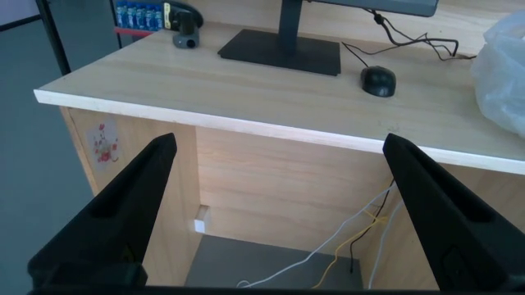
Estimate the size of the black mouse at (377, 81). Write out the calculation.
Physical size ≈ 5.2 cm
Endpoints: (361, 81), (395, 81)
Size in pixels = 395 − 361 = 34 px
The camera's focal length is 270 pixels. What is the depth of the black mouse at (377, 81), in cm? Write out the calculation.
Depth = focal length × physical size ÷ size in pixels = 270 × 5.2 ÷ 34 = 41.3 cm
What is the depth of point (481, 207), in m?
0.08
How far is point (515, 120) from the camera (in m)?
0.34
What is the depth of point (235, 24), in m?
0.67
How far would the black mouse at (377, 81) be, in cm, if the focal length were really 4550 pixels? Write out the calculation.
Depth = focal length × physical size ÷ size in pixels = 4550 × 5.2 ÷ 34 = 695.9 cm
